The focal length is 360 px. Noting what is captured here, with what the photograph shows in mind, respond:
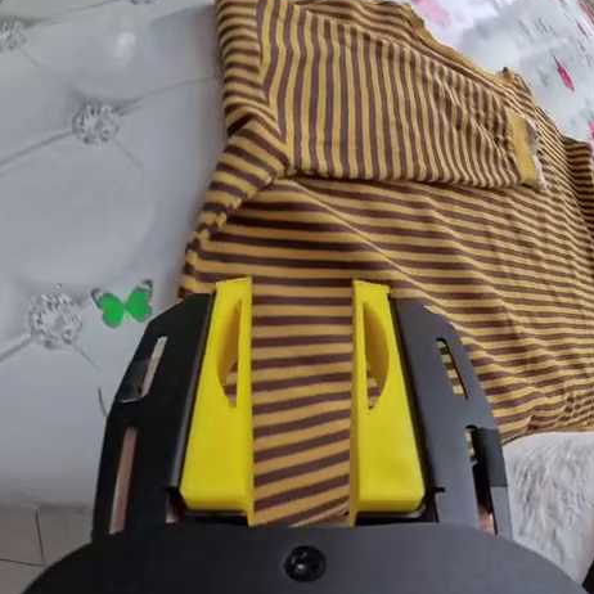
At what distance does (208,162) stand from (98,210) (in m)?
0.090

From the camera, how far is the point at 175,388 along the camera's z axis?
8.2 centimetres

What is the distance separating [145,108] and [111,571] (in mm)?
288

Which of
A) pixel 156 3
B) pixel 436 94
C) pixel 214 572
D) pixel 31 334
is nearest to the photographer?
pixel 214 572

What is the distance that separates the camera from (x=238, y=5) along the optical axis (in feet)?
0.860

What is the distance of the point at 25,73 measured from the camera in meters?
0.202

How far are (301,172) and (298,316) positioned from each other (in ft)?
0.373

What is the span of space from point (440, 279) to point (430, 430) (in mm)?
281

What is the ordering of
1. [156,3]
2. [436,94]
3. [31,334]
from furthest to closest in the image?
[436,94] → [156,3] → [31,334]

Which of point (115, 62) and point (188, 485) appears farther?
point (115, 62)

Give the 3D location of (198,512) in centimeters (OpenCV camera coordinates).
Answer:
(-2.0, 4.3, 6.3)

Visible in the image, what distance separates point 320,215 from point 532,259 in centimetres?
32.3

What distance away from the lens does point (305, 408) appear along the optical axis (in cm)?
25.3

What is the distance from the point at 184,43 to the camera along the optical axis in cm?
26.0

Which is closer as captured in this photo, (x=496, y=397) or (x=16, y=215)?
(x=16, y=215)

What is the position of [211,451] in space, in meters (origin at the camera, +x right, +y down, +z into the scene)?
(-0.018, 0.032, 0.070)

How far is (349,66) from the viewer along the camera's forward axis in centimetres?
31.9

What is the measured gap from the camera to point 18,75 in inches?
7.87

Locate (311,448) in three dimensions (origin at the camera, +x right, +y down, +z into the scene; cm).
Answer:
(1.0, 10.7, 24.4)

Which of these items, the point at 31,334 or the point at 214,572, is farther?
the point at 31,334

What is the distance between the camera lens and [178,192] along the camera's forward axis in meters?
0.248

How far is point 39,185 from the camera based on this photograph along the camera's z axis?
20.6cm

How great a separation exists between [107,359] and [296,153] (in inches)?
8.01
